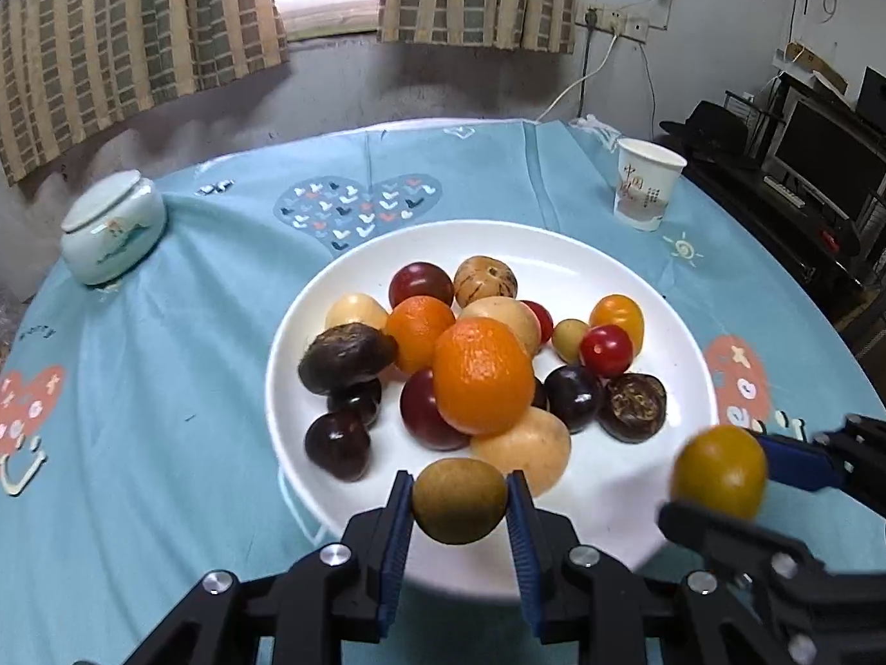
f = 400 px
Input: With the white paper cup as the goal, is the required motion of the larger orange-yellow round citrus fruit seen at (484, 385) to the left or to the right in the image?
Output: right
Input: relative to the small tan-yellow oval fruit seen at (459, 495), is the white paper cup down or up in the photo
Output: up
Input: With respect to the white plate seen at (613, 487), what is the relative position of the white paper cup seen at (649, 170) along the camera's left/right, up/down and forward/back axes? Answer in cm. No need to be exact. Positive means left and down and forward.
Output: (-10, -25, 11)
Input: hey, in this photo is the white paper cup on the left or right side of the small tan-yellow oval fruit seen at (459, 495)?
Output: right
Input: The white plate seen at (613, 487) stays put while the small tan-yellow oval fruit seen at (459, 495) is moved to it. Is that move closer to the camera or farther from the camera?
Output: farther
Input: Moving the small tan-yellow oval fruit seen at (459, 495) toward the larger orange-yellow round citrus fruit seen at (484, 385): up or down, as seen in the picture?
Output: up
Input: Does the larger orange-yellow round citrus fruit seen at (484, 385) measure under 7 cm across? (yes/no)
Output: yes
